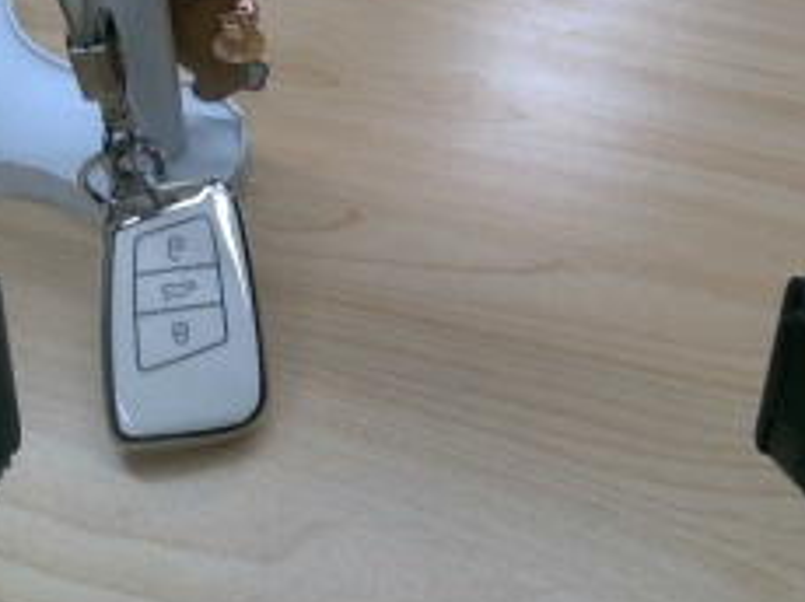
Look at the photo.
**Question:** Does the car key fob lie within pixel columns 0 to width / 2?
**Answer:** yes

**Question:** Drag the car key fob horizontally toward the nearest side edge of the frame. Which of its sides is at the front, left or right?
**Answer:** left

